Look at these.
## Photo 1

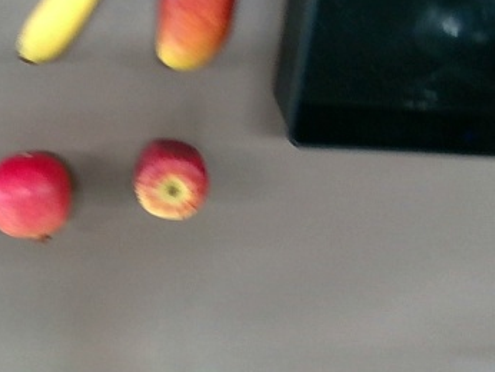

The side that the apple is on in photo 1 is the left.
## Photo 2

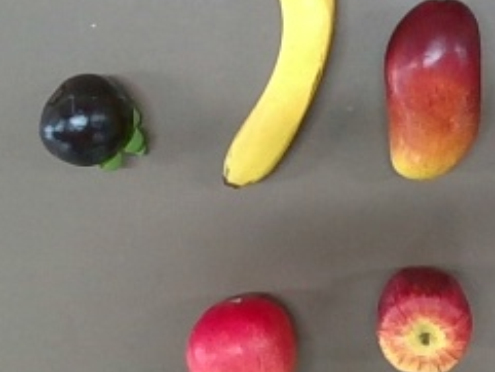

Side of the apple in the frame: right.
